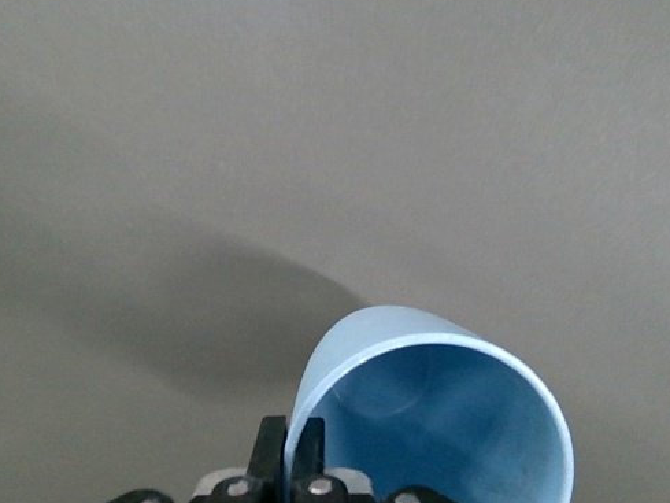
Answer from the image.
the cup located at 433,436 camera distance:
21 centimetres
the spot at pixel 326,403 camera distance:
23 centimetres
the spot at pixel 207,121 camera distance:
25 centimetres
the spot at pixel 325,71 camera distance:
24 centimetres
